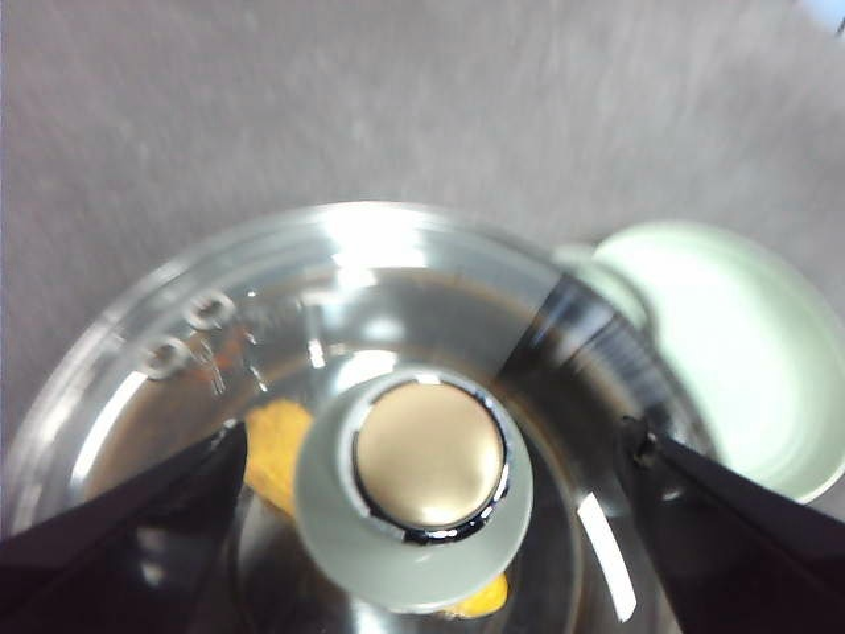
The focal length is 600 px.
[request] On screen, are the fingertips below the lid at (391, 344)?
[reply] Yes.
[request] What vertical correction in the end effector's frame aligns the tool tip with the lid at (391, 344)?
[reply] Move the gripper 0.040 m down.
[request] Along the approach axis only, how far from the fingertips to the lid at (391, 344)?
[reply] About 0.148 m, forward only.
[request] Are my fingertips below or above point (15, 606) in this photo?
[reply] In the photo, the fingertips are above point (15, 606).
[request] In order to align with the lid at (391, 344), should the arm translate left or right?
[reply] The answer is left.
